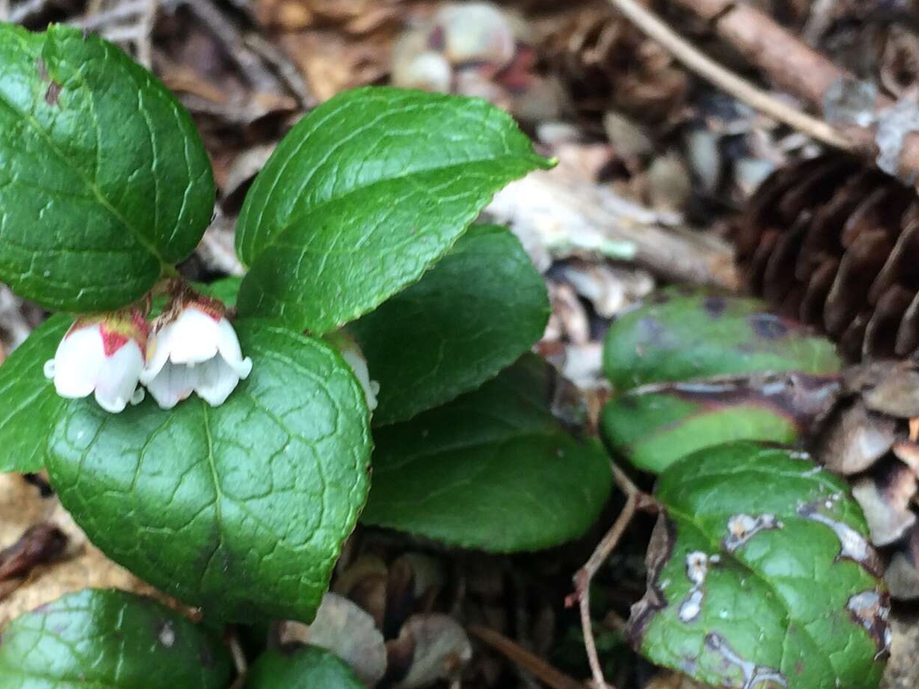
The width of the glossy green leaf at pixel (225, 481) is 2 cm.
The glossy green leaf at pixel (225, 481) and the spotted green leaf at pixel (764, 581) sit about 4 cm from each other.
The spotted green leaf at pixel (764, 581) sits 10 cm from the camera.
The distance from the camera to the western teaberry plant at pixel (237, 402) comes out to 9 cm.
